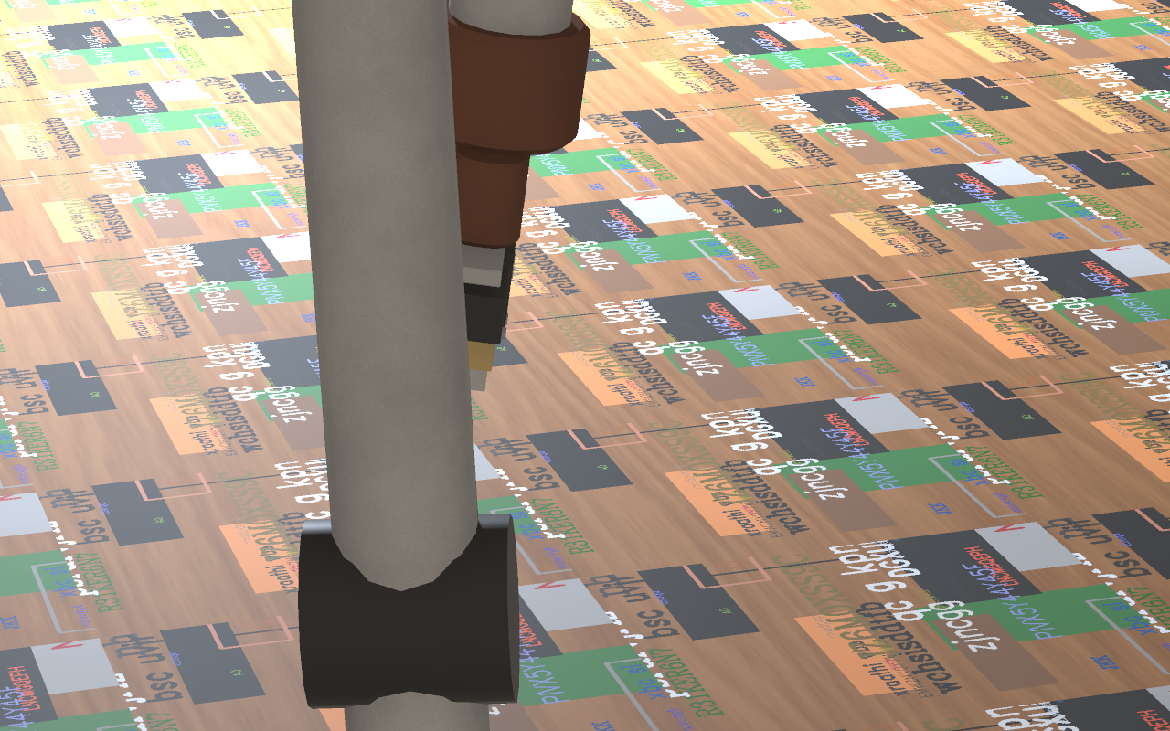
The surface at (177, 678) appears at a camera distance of 5ft.
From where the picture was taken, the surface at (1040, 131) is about 8ft away.
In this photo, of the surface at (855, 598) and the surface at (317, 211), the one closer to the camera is the surface at (317, 211).
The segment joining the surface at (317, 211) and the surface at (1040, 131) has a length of 4ft.
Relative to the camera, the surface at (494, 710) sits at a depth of 5ft.
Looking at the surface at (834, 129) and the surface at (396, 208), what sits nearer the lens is the surface at (396, 208).
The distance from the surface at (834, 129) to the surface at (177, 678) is 3ft.
